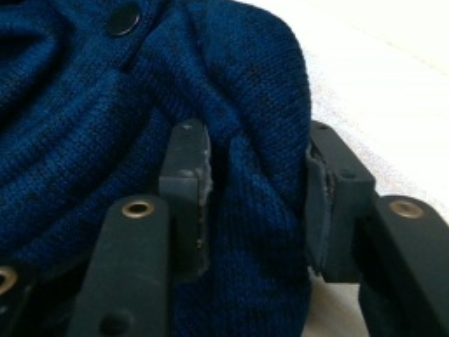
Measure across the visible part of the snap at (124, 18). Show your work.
Actual size: about 1.1 cm
Edges: (109, 34), (136, 7)
Apparent size = sqrt((136 - 109)^2 + (34 - 7)^2) = 38 px
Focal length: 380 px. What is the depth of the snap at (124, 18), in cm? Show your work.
Distance = focal length * actual size / apparent size = 380 * 1.1 / 38 = 11.0 cm
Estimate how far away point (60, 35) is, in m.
0.102
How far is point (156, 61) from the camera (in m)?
0.095
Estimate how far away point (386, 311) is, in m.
0.062
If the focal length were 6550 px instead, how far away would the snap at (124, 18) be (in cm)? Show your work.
Distance = focal length * actual size / apparent size = 6550 * 1.1 / 38 = 189.6 cm
